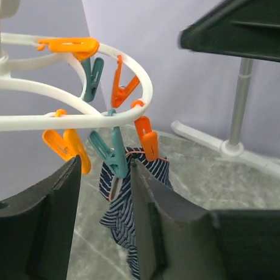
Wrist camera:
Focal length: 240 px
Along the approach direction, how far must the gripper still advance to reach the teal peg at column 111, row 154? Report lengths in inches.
2.2 inches along the approach axis.
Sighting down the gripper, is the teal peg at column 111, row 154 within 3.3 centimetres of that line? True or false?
false
